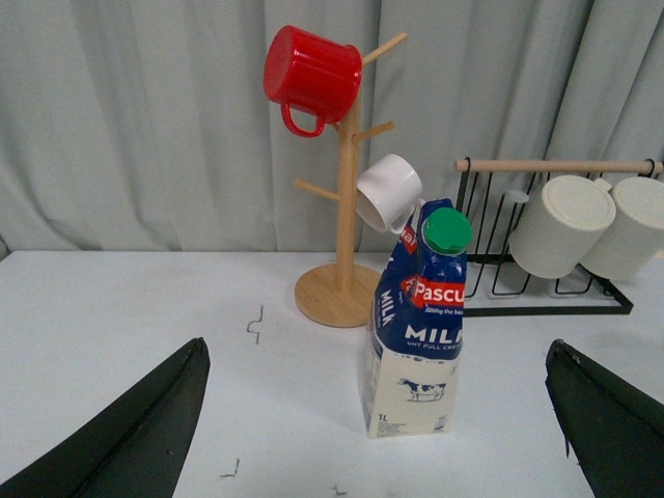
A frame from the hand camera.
- Given a maximum jaw aperture of 0.19 meters, is the cup too wide to be grasped between the jaws?
(A) No (B) Yes
- A
- How should the cup at (312, 73) be displaced, using the camera's left/right, up/down and forward/back directions, so that it sits where the small white mug at (635, 238) is?
(A) right by 0.337 meters, down by 0.140 meters, forward by 0.076 meters (B) left by 0.337 meters, up by 0.140 meters, forward by 0.076 meters (C) right by 0.337 meters, up by 0.140 meters, forward by 0.076 meters (D) left by 0.337 meters, down by 0.140 meters, forward by 0.076 meters
- A
